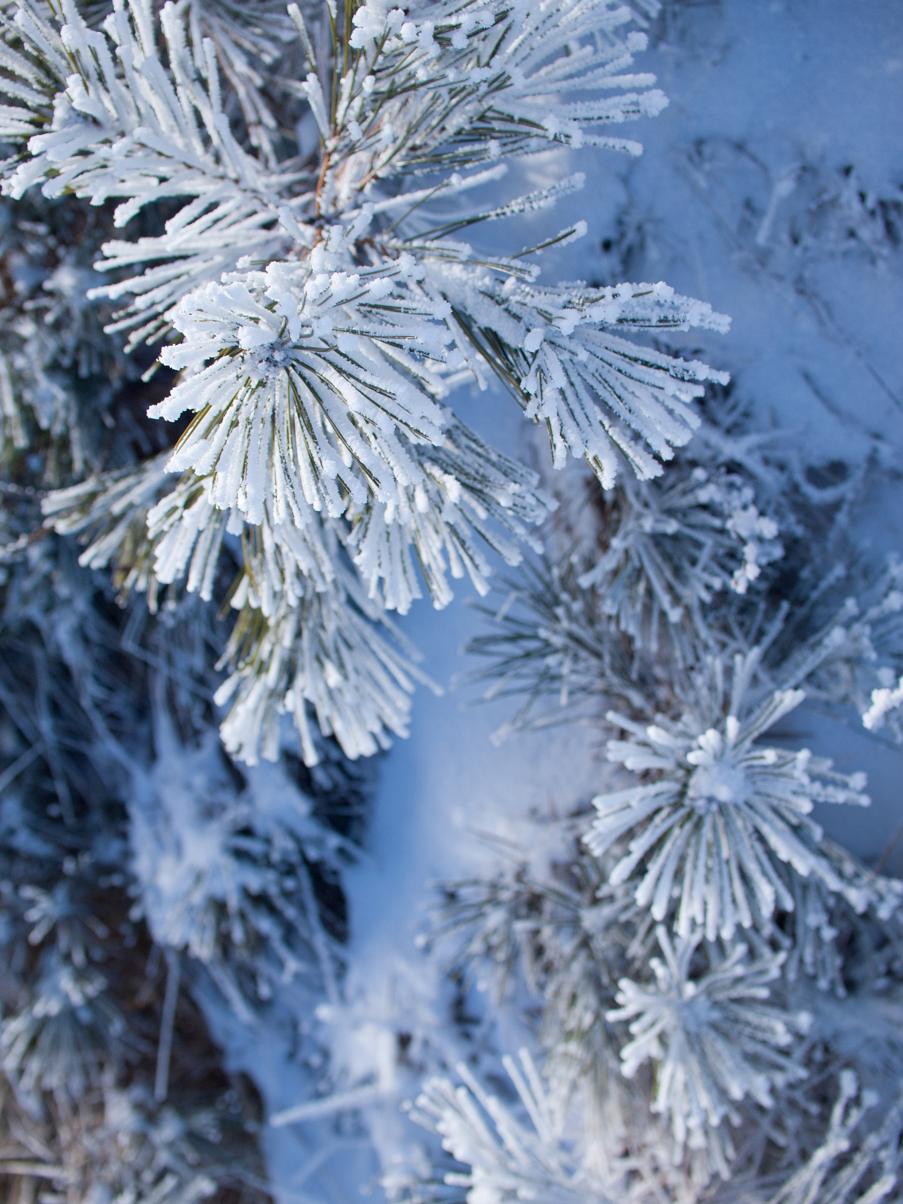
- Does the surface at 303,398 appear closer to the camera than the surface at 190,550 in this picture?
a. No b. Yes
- b.
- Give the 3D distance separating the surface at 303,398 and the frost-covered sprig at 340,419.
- 0.6 inches.
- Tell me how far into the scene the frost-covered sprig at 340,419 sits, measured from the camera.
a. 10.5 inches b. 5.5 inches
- a.
